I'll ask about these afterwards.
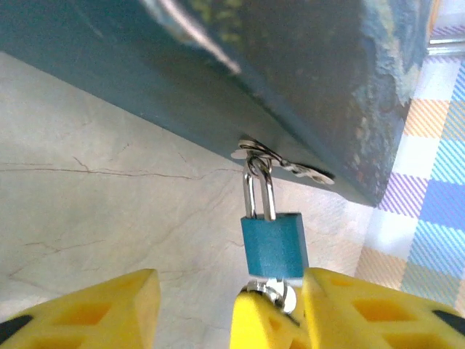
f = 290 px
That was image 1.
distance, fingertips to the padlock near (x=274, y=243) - 3cm.
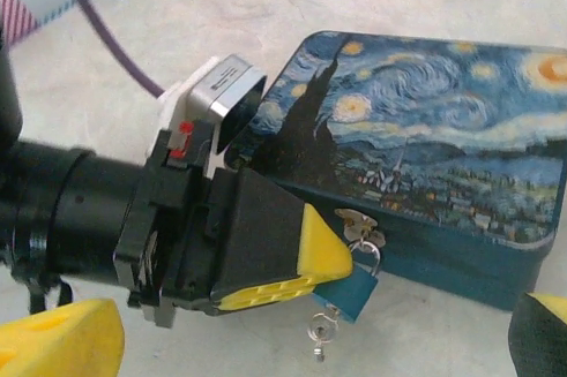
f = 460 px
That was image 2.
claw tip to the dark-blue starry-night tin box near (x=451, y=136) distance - 16cm.
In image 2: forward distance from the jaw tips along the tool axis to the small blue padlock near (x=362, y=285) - 10cm.
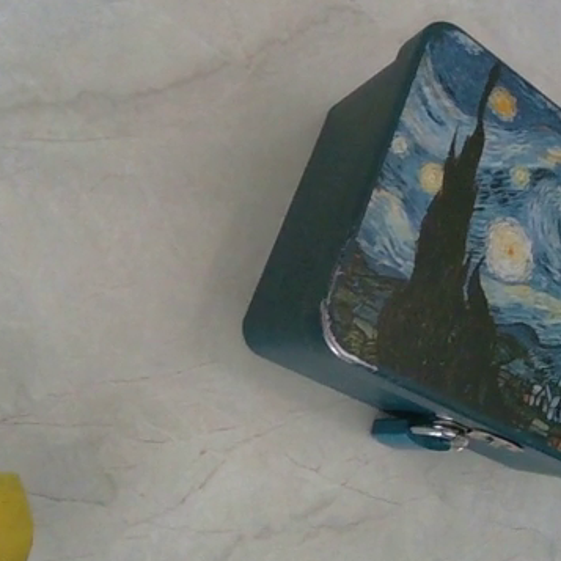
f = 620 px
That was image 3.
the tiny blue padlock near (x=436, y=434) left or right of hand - Right.
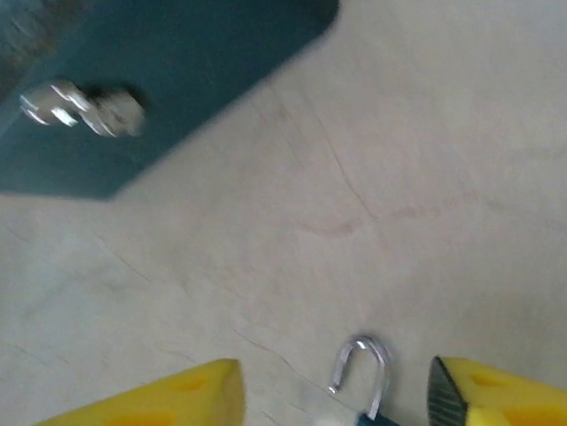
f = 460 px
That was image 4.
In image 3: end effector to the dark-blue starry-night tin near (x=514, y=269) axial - 13cm.
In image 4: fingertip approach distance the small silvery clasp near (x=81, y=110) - 9cm.
